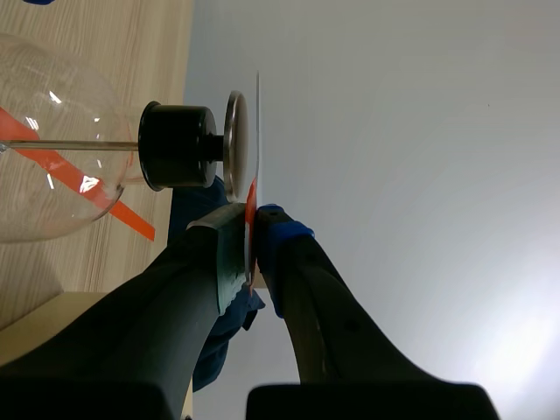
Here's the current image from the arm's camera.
Prompt: depth from camera for pixel (263, 304)
Response: 31.1 in

Prompt: Is pixel (541, 28) or pixel (246, 372) the nearer one?
Response: Pixel (541, 28)

Prompt: Check which of pixel (445, 309) and pixel (524, 166) is farther from the camera.
Response: Pixel (445, 309)

Prompt: What is the direct line distance between pixel (263, 304) and pixel (445, 309)?
Response: 35.2 in

